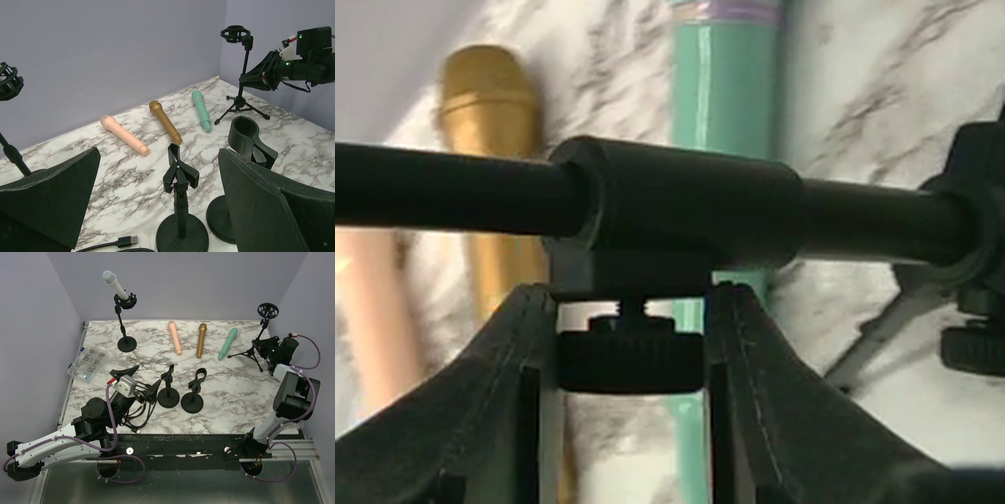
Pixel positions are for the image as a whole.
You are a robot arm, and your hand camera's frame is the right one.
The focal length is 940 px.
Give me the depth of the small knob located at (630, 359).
130 millimeters.

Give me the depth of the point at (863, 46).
294 millimeters.

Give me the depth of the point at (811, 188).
147 millimeters.

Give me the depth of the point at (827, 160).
305 millimeters.

